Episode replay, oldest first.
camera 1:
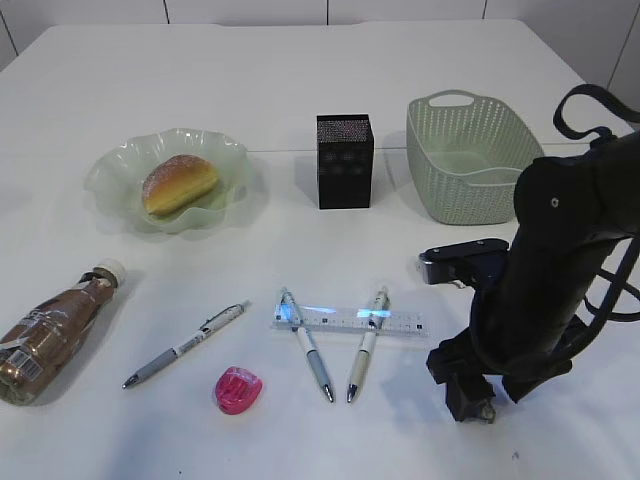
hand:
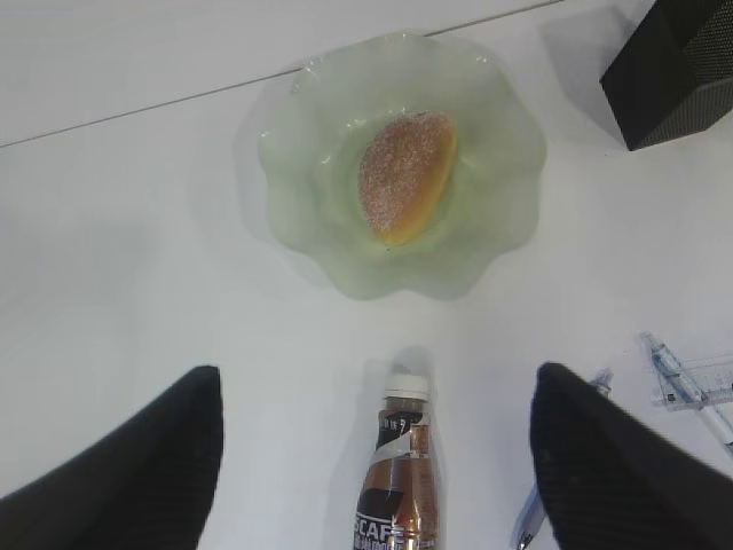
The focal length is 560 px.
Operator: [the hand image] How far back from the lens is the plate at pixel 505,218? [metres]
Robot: around 0.443 m
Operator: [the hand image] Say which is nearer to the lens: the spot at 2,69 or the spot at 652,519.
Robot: the spot at 652,519
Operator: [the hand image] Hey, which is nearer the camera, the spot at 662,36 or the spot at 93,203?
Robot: the spot at 662,36
